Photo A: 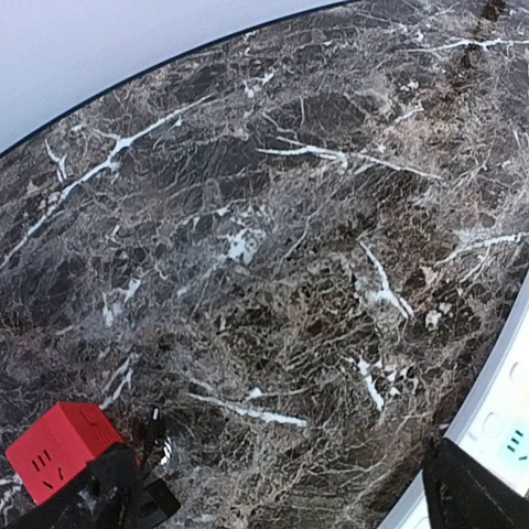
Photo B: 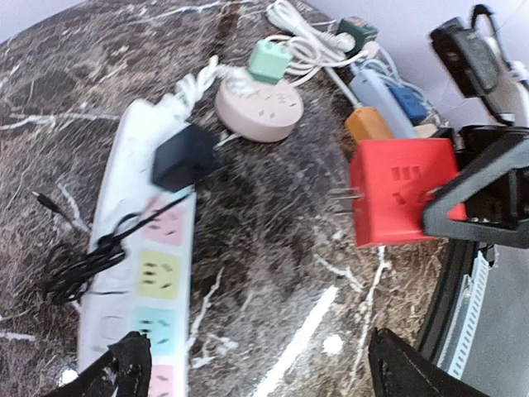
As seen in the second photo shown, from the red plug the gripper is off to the left.
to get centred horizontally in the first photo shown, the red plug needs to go right.
